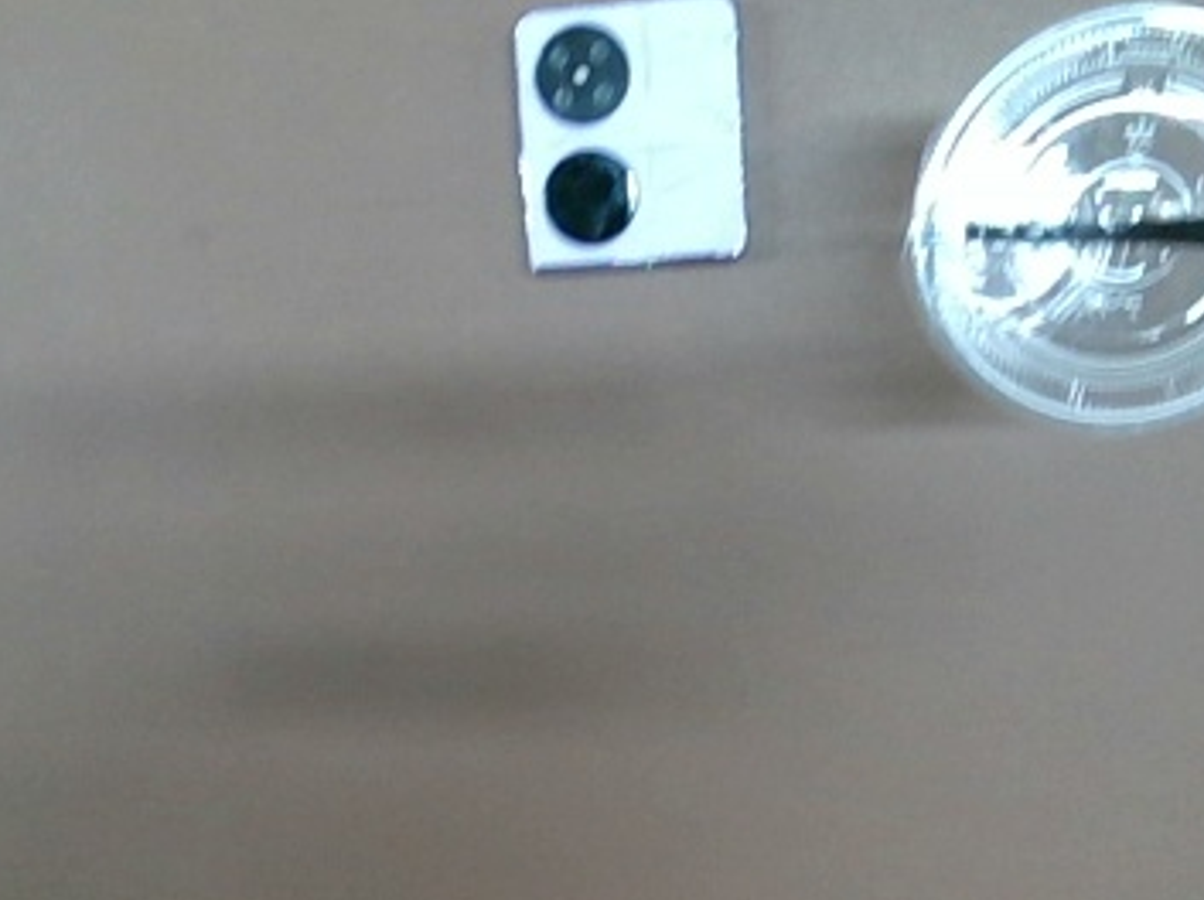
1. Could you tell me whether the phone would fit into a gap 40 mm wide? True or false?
False.
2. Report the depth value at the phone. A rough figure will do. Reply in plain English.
Approximately 447 mm.
